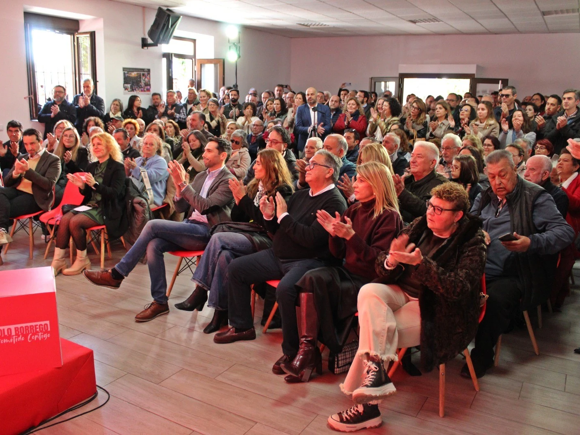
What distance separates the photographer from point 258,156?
11.3 feet

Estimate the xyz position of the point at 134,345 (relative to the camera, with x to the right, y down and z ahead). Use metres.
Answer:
(-0.91, 0.75, 3.08)

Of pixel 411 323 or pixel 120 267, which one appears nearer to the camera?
pixel 411 323

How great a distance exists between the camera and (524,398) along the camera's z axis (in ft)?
8.49

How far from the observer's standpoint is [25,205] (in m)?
4.83

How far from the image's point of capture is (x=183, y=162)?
226 inches

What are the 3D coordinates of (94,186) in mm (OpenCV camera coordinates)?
(-1600, -253, 4308)

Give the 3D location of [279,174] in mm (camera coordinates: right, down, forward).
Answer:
(-69, -277, 3435)

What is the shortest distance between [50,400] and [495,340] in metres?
2.23

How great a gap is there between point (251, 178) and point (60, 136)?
7.70 feet

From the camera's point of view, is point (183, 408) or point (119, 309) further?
point (119, 309)

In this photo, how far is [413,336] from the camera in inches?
97.5

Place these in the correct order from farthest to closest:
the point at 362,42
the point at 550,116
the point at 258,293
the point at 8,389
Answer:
1. the point at 362,42
2. the point at 550,116
3. the point at 258,293
4. the point at 8,389

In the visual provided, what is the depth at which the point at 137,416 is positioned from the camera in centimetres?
238

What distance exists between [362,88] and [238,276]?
42.9 feet

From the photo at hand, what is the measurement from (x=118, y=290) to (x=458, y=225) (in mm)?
2625

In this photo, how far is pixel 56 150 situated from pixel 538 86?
11906 mm

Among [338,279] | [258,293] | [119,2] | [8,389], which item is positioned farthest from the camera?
[119,2]

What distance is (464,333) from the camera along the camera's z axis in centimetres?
244

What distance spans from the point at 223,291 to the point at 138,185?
1.83 m

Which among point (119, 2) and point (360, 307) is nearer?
point (360, 307)

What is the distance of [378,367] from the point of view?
2.31 metres

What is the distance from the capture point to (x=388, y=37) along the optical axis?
14.8 m
